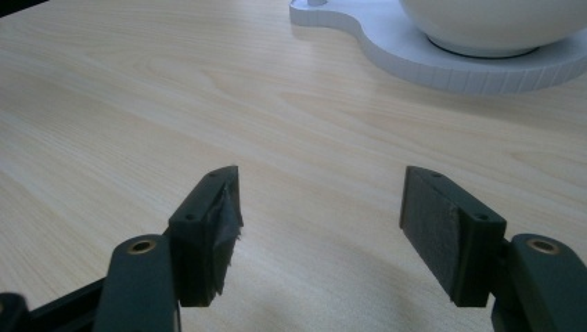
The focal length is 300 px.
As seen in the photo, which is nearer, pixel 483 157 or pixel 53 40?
pixel 483 157

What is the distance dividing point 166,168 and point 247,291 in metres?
0.098

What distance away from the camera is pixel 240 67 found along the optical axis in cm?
26.3

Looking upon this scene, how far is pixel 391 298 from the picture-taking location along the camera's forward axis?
0.393ft

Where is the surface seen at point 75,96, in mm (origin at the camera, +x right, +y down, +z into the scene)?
(-193, -62, 264)

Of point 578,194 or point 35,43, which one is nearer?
point 578,194

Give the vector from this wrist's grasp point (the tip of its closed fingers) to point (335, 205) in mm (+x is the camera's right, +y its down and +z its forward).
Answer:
(13, 14, 41)

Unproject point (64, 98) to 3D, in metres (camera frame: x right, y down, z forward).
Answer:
(-0.201, -0.059, 0.263)

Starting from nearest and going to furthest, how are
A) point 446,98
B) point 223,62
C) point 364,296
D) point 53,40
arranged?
point 364,296 < point 446,98 < point 223,62 < point 53,40

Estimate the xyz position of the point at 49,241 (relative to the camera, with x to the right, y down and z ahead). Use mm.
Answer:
(-130, 40, 159)

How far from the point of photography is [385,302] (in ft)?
0.390

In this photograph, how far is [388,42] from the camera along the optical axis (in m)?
0.232

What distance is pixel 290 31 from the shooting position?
302 millimetres

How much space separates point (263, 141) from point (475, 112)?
0.135 m

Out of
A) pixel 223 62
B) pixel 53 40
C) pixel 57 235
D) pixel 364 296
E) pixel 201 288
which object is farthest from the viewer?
pixel 53 40

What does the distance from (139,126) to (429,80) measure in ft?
0.696

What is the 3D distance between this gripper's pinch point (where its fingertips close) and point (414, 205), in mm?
35

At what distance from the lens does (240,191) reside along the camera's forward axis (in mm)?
166

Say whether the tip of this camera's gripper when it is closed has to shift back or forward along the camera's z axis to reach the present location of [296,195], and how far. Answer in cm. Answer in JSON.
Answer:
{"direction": "forward", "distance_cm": 4.8}

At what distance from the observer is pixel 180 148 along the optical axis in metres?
0.198

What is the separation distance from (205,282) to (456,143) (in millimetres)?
159

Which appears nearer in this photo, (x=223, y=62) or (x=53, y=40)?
(x=223, y=62)

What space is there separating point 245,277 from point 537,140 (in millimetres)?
173

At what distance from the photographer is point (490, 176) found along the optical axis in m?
0.154

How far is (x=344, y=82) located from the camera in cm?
22.8

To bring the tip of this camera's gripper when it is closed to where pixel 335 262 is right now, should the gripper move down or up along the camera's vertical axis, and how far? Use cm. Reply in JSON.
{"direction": "down", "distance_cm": 3.6}

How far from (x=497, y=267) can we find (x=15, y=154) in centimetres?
28.9
